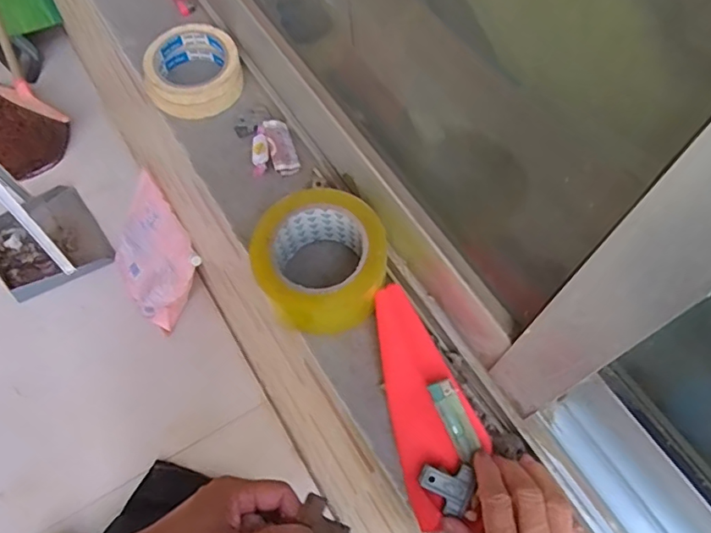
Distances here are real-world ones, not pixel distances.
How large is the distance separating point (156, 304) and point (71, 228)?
471mm

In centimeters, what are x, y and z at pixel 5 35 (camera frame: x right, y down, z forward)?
(-106.5, -70.2, 163.9)

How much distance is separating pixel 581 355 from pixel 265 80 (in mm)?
451

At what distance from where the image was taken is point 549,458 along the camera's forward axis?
411 mm

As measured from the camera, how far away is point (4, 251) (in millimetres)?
1495

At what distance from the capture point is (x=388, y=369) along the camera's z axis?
443 millimetres

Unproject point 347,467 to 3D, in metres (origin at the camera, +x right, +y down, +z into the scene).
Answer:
(-0.018, 0.456, 1.222)

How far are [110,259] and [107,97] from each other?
53.3 centimetres

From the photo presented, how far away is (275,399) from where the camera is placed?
1268 millimetres

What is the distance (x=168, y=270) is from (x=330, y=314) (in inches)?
39.49

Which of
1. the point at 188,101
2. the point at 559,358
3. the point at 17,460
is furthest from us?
the point at 17,460

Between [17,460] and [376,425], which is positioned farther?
[17,460]

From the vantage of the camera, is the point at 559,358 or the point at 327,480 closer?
the point at 559,358

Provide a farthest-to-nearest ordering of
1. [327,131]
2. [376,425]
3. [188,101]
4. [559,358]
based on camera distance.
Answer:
1. [188,101]
2. [327,131]
3. [376,425]
4. [559,358]

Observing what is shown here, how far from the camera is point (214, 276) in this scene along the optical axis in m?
1.173

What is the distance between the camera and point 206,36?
60.5 cm

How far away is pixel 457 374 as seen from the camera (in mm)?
450

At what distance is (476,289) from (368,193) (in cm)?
14.4

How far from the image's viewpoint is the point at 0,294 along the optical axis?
1.610 m

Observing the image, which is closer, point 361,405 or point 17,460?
point 361,405

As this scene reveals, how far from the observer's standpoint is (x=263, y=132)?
0.561 meters

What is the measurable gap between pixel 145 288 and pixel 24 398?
650 mm

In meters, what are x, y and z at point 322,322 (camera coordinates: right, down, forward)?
(-0.028, 0.048, 0.462)
